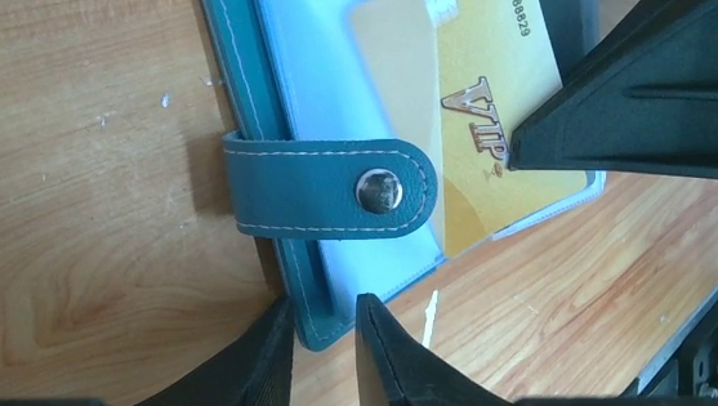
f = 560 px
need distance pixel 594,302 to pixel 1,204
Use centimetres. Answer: 25.0
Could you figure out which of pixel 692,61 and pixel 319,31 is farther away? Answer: pixel 692,61
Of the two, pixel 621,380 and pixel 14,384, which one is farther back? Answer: pixel 621,380
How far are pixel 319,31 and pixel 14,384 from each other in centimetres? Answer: 10.4
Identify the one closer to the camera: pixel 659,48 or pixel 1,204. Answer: pixel 1,204
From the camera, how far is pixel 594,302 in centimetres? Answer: 26.9
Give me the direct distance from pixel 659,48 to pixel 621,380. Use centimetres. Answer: 20.2
